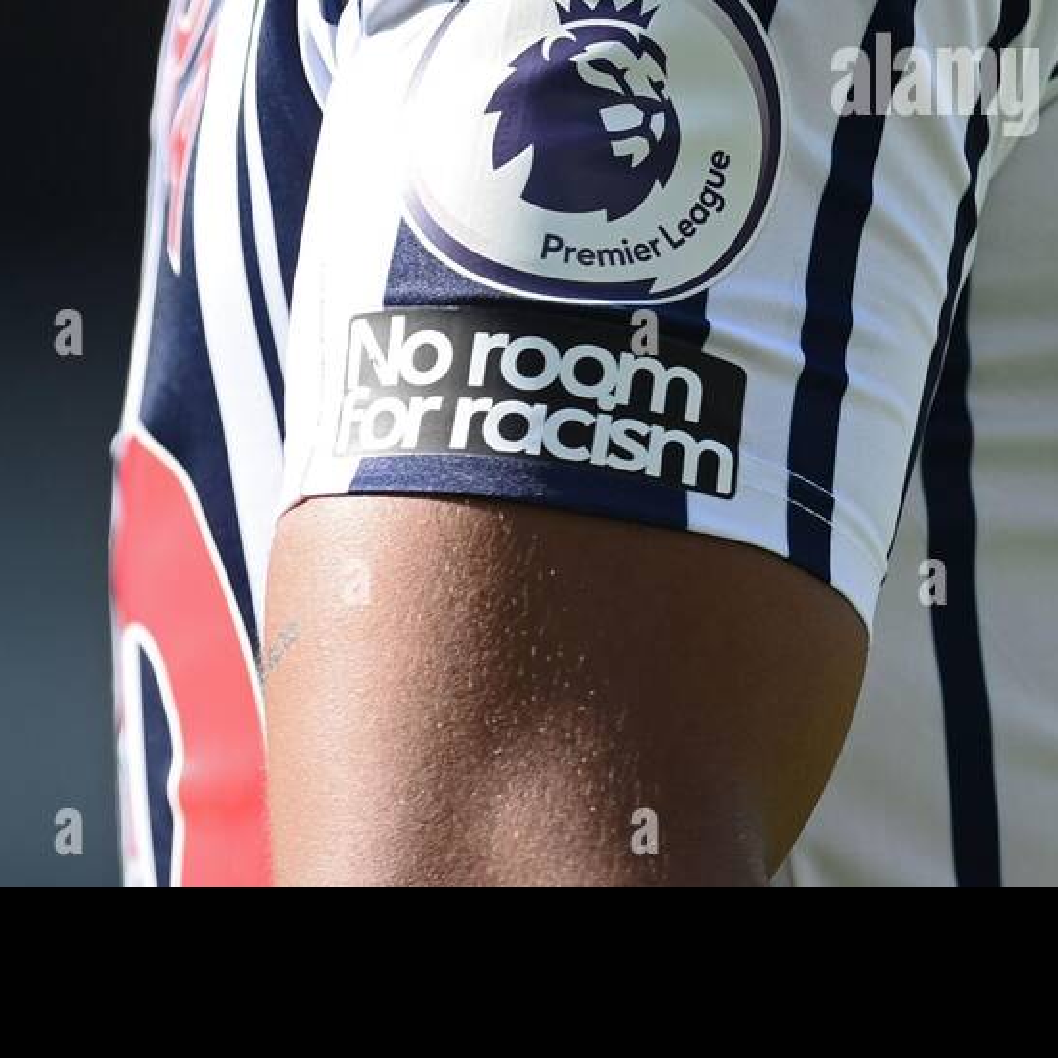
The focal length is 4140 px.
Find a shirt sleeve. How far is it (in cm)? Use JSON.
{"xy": [699, 158], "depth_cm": 83.5}
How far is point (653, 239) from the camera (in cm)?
83.1
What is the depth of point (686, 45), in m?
0.835
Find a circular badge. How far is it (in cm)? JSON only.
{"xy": [596, 125], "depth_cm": 83.1}
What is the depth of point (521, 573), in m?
0.815
